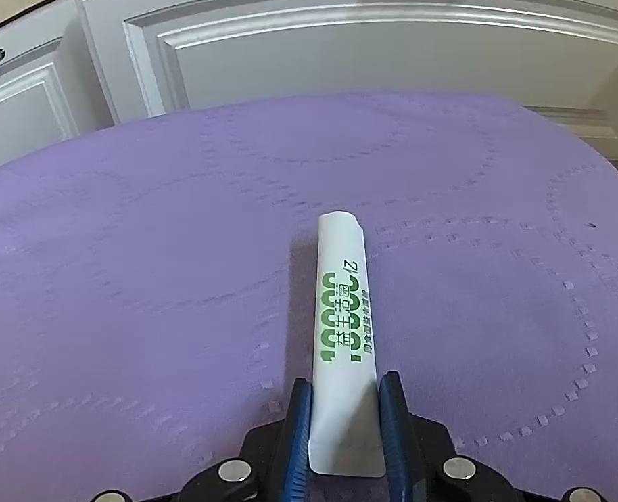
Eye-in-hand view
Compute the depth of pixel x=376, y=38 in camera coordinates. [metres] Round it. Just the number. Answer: 0.41
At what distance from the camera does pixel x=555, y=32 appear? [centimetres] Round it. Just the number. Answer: 40
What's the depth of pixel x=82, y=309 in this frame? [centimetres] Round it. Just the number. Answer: 16
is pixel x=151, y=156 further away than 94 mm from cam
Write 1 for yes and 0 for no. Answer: 1
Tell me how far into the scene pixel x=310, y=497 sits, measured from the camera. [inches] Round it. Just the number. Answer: 4
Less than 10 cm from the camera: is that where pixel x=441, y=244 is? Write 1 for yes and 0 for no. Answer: 0
